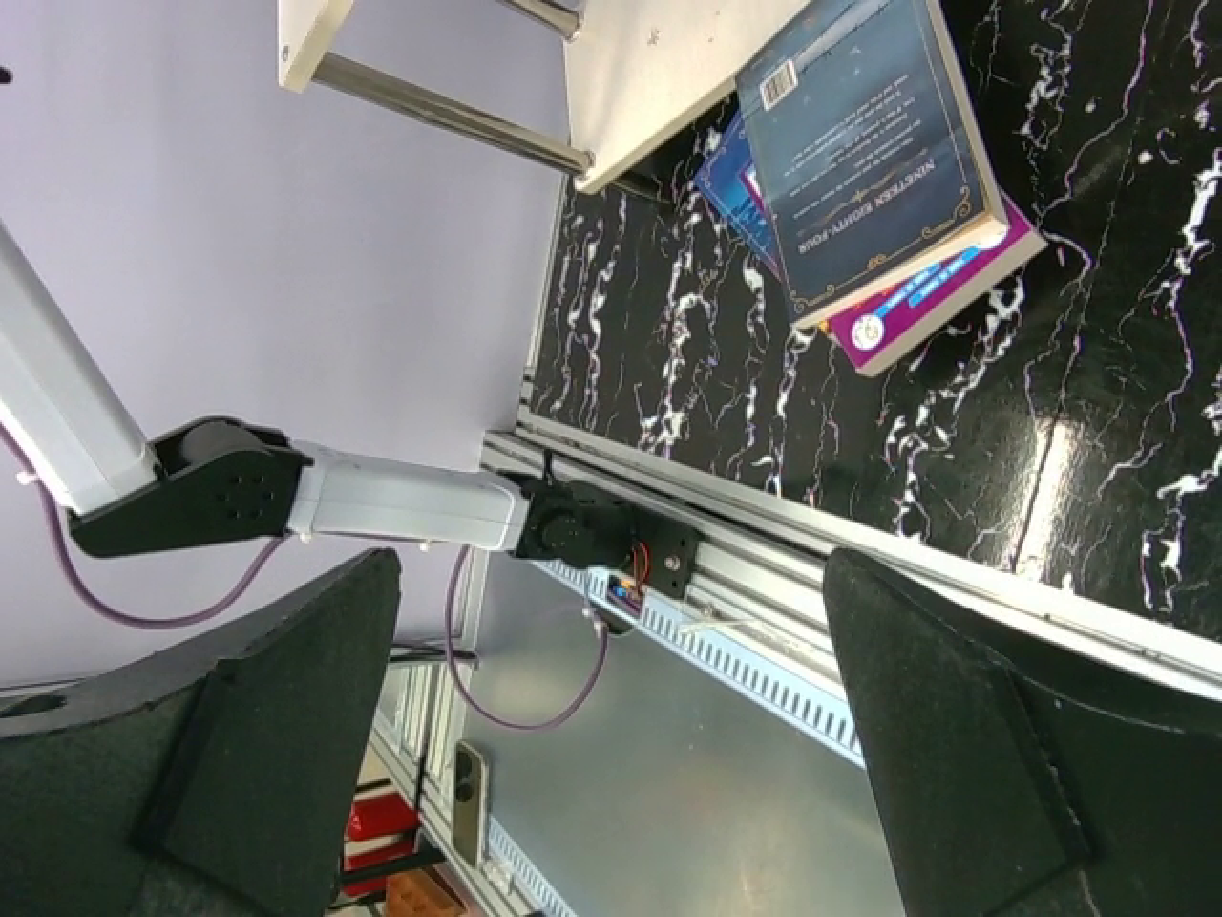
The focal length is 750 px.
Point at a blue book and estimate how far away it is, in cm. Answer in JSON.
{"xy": [881, 190], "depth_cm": 46.1}
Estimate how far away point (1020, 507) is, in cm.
47.1
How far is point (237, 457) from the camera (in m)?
0.448
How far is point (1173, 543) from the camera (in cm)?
40.8
